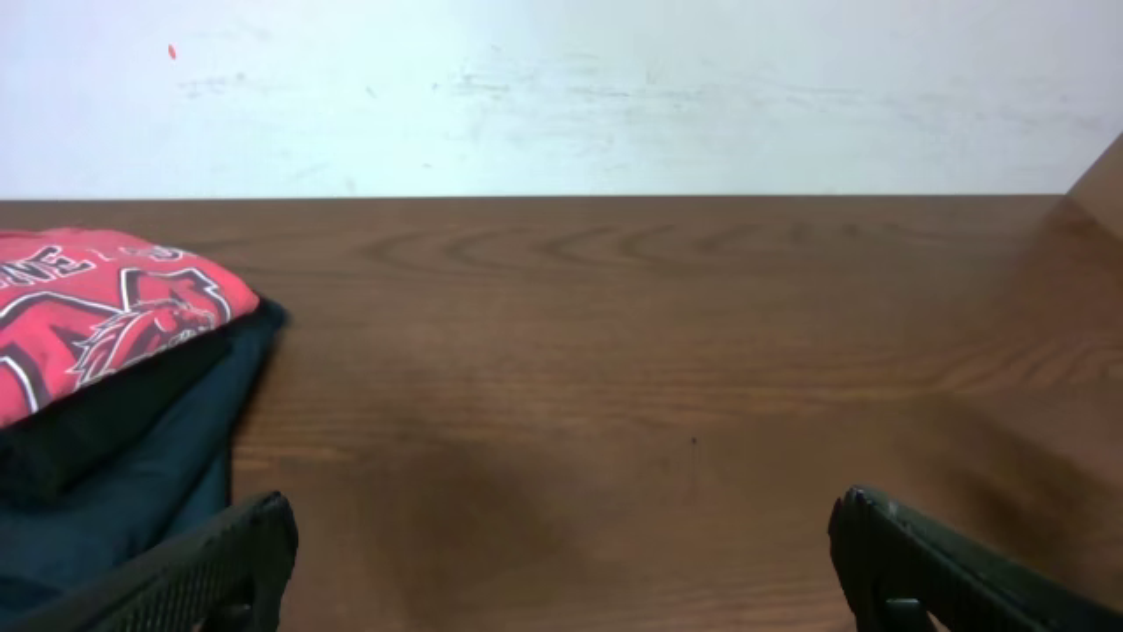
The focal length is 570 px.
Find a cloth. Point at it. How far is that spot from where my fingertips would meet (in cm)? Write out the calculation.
Where the fingertips would meet: at (560, 518), depth ~ 9.5 cm
Cloth: at (92, 423), depth ~ 34.8 cm
Forward = object depth - fingertip depth = 34.8 - 9.5 = 25.3 cm
Right of the fingertips ~ -29.2 cm
Down from the fingertips ~ 3.2 cm
Total distance = sqrt(forward**2 + right**2 + down**2) = sqrt(25.3**2 + (-29.2)**2 + 3.2**2) = 38.8 cm
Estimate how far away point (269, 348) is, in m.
0.52
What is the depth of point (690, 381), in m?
0.56
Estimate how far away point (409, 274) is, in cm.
60.8
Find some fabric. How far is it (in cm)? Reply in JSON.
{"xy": [111, 297], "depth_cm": 36.7}
